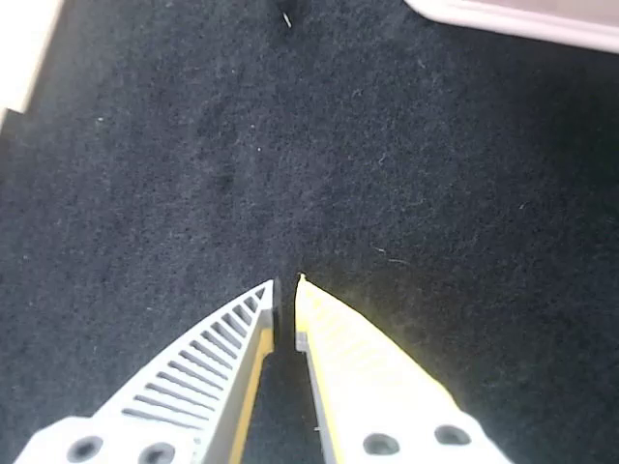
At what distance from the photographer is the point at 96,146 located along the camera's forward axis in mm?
136

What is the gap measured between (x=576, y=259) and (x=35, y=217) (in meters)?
0.16

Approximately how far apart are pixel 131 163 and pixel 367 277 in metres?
0.08

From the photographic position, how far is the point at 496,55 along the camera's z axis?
0.14m

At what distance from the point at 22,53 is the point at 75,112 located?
31 millimetres

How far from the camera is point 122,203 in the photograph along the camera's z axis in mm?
133

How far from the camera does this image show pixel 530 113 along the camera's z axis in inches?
5.28

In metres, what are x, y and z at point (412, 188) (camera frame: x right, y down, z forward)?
(0.034, -0.012, 0.133)

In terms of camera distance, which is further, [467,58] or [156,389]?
[467,58]

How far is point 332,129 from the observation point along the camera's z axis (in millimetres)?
137

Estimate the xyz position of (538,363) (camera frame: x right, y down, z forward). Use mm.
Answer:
(65, 37, 120)

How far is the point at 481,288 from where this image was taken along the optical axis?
0.403ft

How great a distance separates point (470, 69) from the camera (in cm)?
13.6

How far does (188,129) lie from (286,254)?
0.05 meters

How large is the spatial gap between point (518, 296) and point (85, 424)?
0.11 meters

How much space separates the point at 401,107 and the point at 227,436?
0.10 metres

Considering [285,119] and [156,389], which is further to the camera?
[285,119]

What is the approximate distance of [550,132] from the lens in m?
0.13

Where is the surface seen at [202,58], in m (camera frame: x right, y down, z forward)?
(-0.031, -0.054, 0.141)

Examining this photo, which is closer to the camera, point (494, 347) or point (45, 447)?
point (45, 447)

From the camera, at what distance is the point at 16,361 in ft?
0.44
